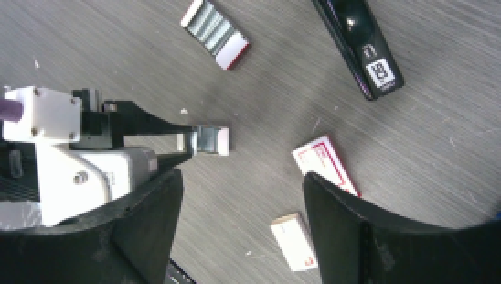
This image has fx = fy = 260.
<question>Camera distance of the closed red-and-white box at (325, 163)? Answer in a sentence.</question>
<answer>It's 23.3 cm away.</answer>
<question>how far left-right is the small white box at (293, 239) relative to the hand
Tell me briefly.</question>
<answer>About 5.0 cm right.</answer>
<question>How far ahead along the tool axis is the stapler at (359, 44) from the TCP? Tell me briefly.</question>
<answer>Roughly 8.9 cm.</answer>
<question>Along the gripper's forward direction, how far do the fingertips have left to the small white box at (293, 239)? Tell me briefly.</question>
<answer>1.0 cm more.</answer>
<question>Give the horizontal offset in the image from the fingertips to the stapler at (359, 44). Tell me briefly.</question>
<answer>Roughly 8.3 cm right.</answer>
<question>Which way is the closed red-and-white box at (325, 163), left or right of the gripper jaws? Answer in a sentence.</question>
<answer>It's right for the closed red-and-white box at (325, 163).</answer>
